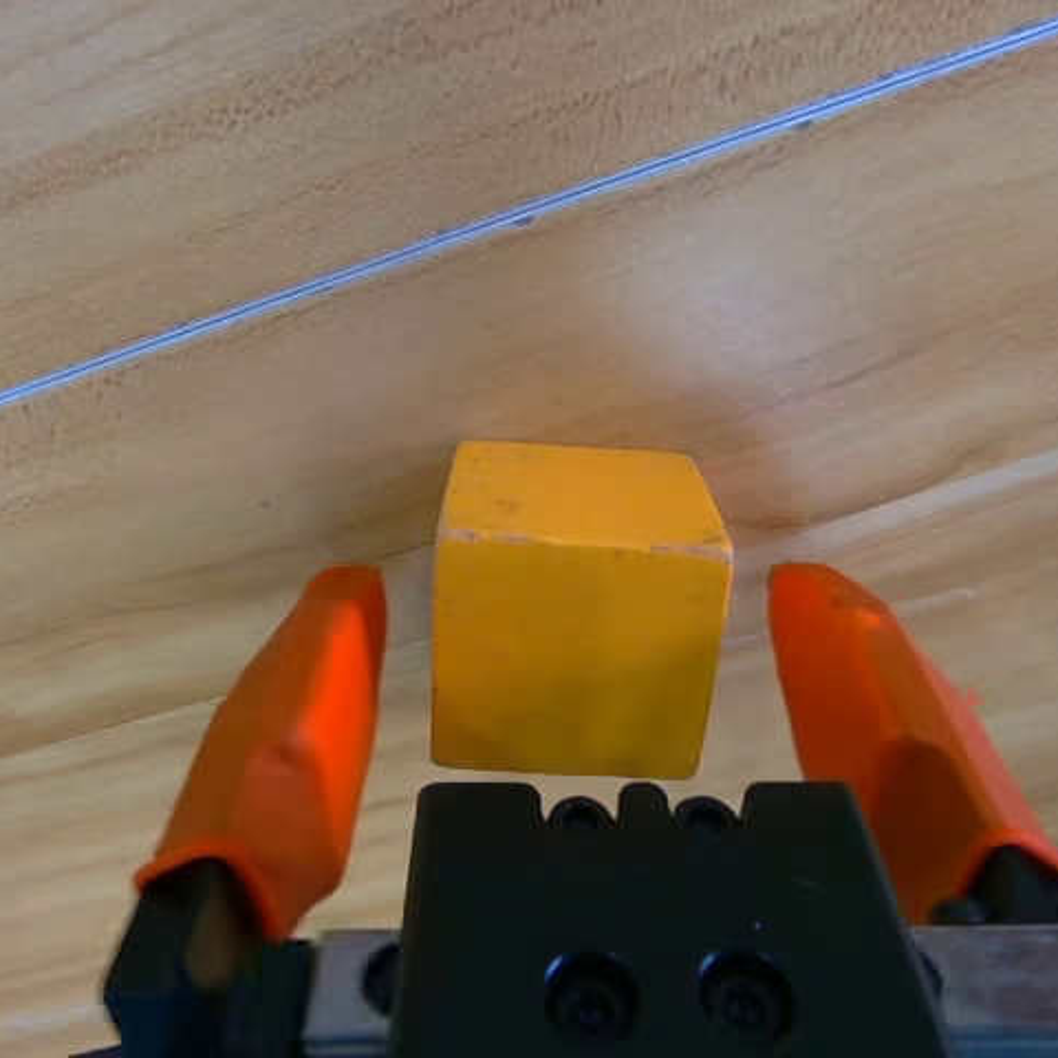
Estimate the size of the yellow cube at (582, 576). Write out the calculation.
True size: about 5.1 cm
Edge pixels: (572, 772), (589, 450)
Size in the image = sqrt((589 - 572)^2 + (772 - 450)^2) = 322 px
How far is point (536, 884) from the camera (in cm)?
7.3
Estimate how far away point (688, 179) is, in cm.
13.0
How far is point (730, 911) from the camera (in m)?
0.070
